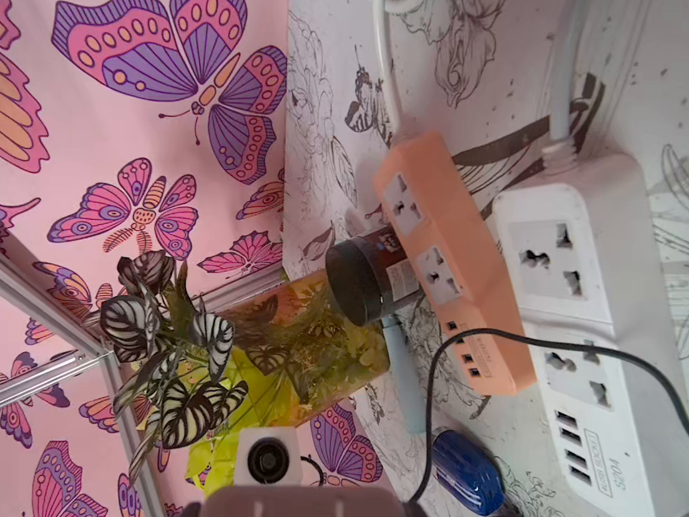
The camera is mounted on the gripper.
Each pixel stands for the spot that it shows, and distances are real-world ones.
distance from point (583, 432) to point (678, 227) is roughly 97 mm
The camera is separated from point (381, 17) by 273 mm.
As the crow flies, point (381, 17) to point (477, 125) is 89 mm.
